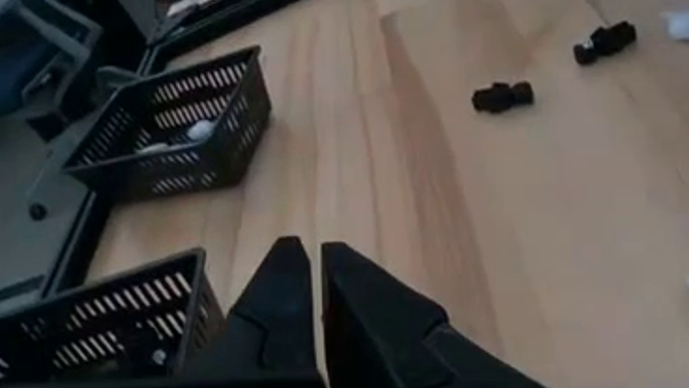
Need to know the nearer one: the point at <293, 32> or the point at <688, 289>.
point at <688, 289>
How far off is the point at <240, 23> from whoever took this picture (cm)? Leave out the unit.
64.5
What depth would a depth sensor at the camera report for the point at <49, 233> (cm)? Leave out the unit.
226.9
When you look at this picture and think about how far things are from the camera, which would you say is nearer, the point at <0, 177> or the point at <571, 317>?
point at <571, 317>
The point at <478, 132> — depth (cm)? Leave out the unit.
36.5
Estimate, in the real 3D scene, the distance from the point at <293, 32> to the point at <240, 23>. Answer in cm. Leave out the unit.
9.7
